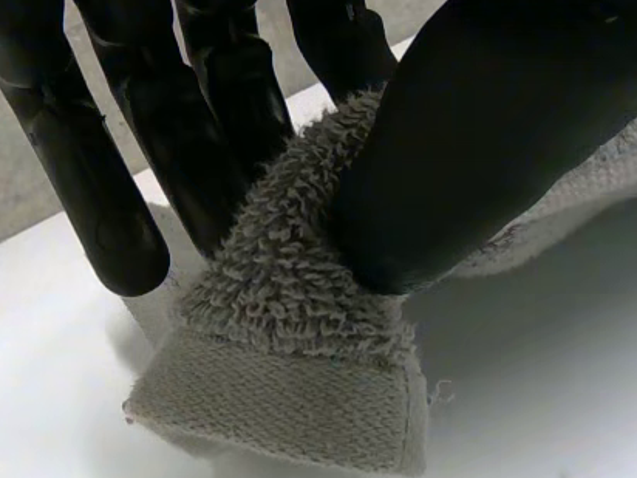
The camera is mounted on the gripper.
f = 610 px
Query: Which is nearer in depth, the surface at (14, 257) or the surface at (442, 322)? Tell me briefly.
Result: The surface at (442, 322).
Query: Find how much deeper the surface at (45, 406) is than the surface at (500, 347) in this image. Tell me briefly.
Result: About 0.06 m further away.
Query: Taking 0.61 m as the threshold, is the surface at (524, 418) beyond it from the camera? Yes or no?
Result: no
